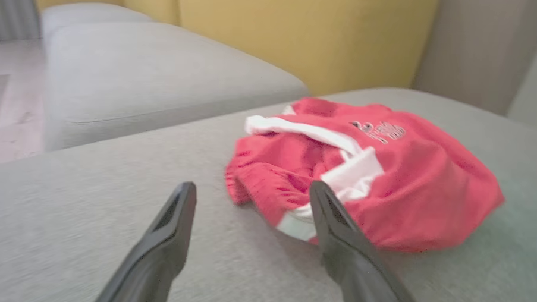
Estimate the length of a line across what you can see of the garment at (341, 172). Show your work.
Physical size ≈ 19.1 cm
Edge pixels: (229, 161), (499, 188)
Apparent size = √((499 - 229)² + (188 - 161)²) = 271 px
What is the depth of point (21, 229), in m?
0.196
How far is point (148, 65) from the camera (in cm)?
63.0
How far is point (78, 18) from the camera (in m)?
1.426
